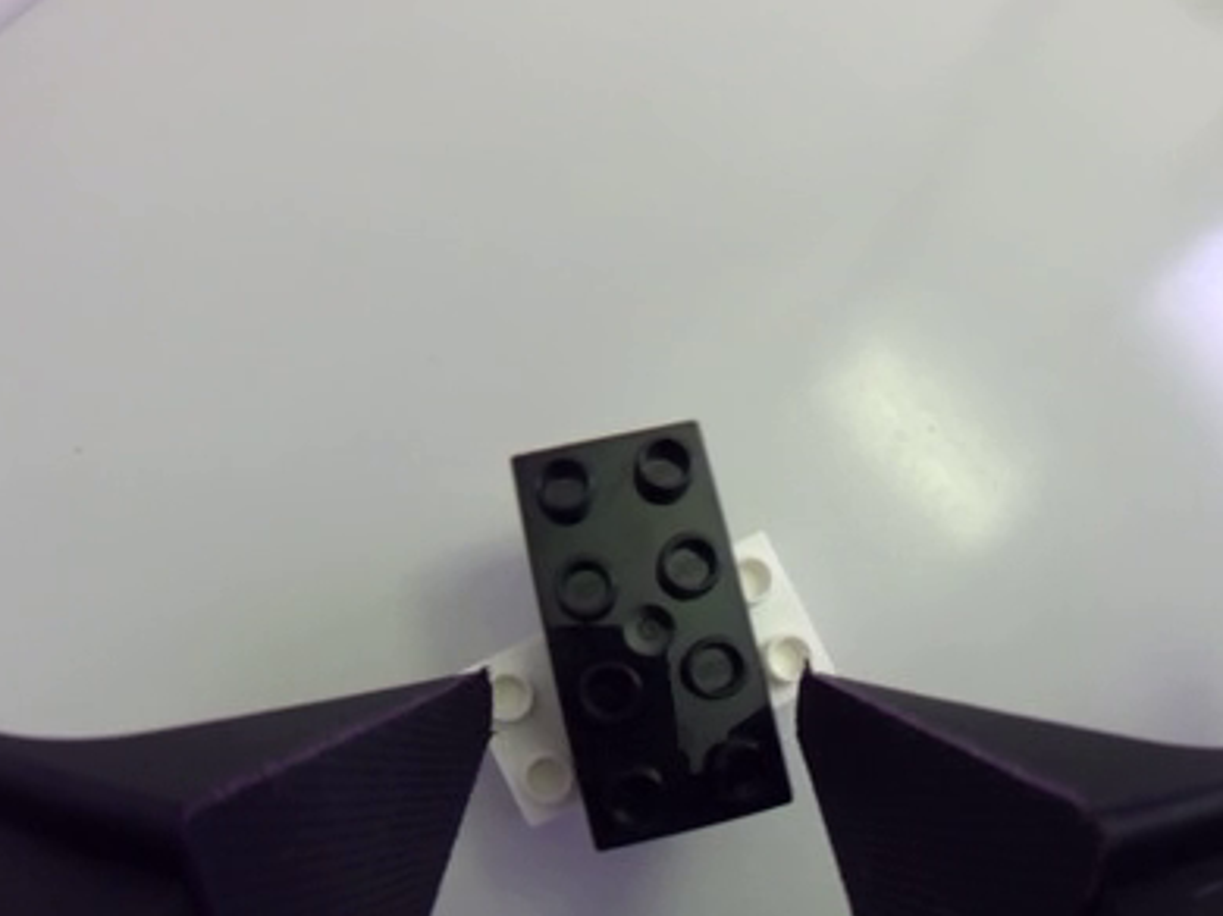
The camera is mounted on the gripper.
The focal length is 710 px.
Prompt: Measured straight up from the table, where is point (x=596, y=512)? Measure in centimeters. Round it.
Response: 3 centimeters.

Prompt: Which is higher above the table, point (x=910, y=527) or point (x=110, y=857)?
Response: Point (x=110, y=857).

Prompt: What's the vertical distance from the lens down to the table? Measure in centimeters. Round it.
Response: 15 centimeters.

